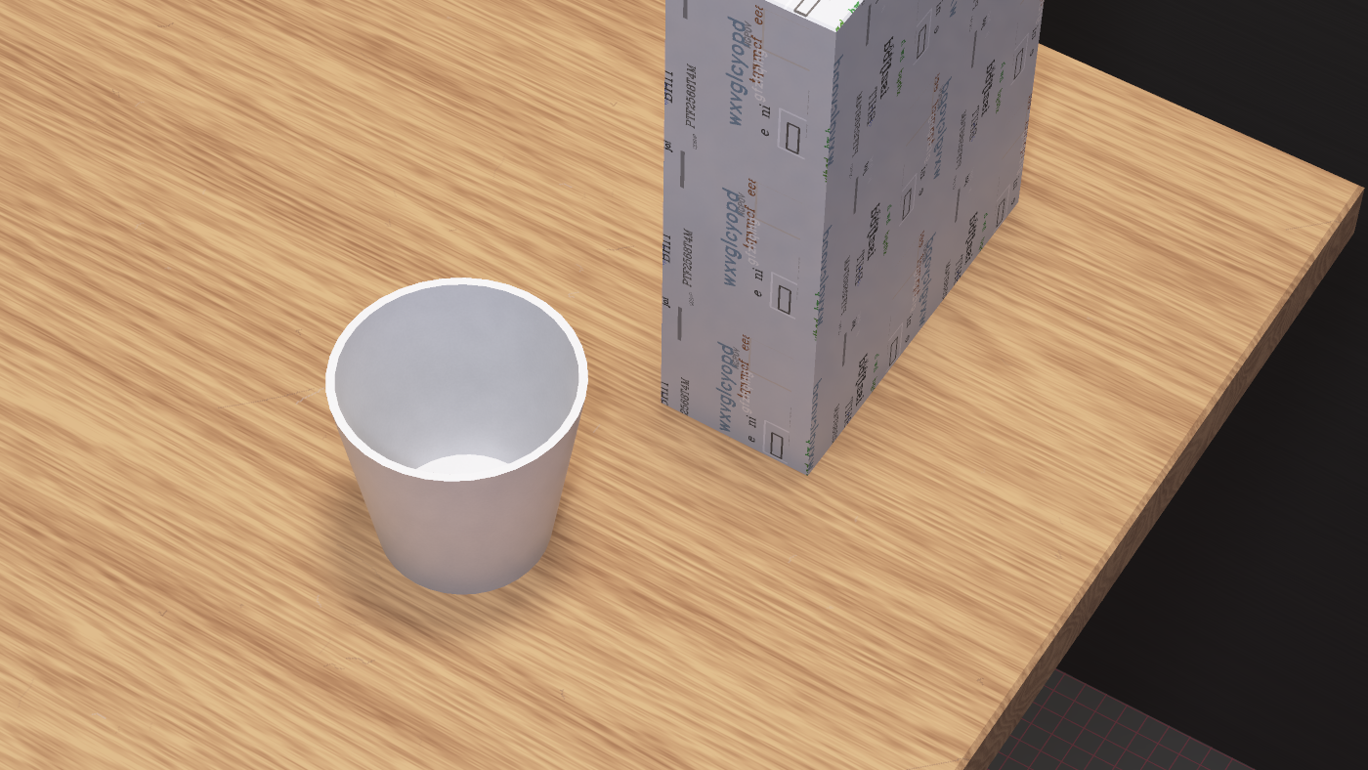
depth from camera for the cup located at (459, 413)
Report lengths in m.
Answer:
1.27 m
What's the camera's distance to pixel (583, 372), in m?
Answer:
1.21 m
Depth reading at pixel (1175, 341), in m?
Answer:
1.33 m
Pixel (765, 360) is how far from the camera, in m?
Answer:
1.25 m
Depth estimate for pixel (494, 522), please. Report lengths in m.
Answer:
1.21 m
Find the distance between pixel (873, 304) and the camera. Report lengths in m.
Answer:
1.27 m
